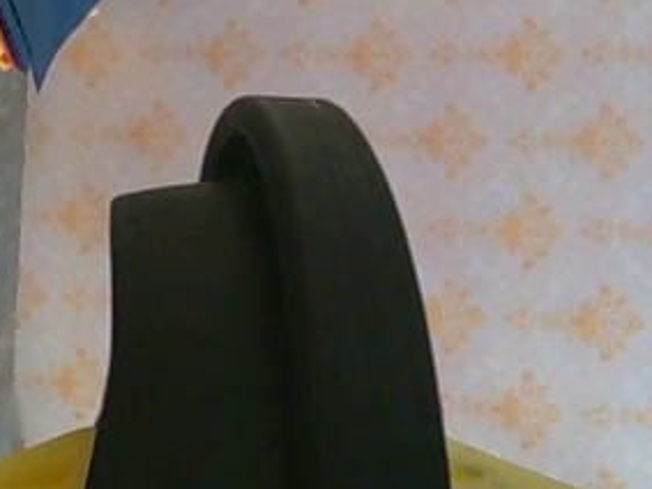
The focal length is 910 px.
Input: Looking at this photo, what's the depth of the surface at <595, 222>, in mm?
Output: 746 mm
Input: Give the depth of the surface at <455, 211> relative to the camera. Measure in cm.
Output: 75 cm
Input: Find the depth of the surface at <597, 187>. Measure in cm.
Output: 74 cm
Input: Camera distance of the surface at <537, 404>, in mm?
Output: 759 mm
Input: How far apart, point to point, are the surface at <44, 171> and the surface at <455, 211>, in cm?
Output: 35 cm
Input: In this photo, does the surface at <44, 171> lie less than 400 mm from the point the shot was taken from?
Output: nope
